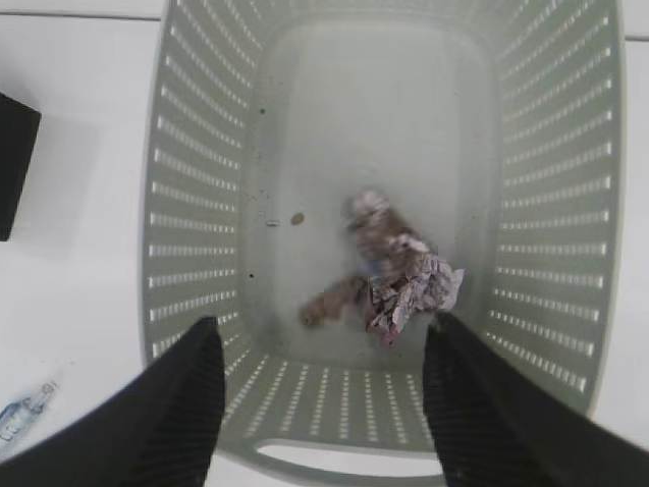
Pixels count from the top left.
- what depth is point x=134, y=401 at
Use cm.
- About 8.3 cm
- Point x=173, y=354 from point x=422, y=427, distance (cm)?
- About 12.4 cm
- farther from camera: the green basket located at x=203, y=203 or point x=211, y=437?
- The green basket located at x=203, y=203
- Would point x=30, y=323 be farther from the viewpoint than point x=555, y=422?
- Yes
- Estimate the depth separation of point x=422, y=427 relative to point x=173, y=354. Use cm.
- About 9.4 cm
